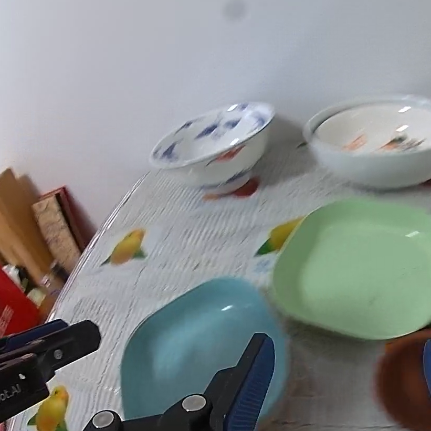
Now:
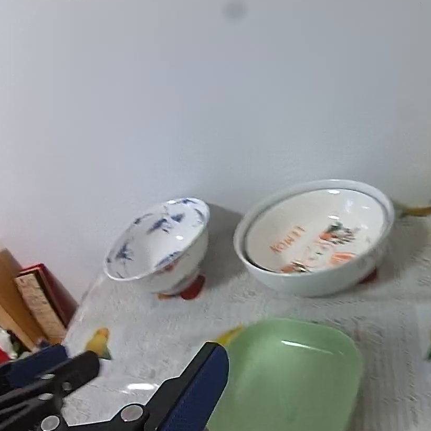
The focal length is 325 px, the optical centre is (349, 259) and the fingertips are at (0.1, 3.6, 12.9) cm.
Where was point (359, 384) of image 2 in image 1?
out of view
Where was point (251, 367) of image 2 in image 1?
[321, 251]
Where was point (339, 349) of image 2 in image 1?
[424, 229]
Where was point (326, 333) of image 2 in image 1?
[408, 214]
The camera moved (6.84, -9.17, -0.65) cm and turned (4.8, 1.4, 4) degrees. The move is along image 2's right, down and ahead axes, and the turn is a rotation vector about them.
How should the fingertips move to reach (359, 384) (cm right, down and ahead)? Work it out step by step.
Match in image 1: out of view, so can't triangulate
Depth by eye ≈ 26.1 cm
Right of the camera ≈ 0.8 cm
Down from the camera ≈ 10.6 cm
Offset = (right, down, depth) - fingertips = (0.8, 10.6, 26.1) - (0.1, 3.6, 12.9) = (0.7, 7.0, 13.2) cm
Is that point where the fingertips would close? no
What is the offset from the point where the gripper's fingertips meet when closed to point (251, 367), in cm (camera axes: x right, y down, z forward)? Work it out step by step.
Match in image 1: (321, 251)
Lens distortion: too large to triangulate
Depth by eye ≈ 31.5 cm
Right of the camera ≈ -10.2 cm
Down from the camera ≈ 11.2 cm
Offset = (right, down, depth) - fingertips = (-10.2, 11.2, 31.5) - (0.1, 3.6, 12.9) = (-10.3, 7.6, 18.6) cm
Is that point where the fingertips would close? no
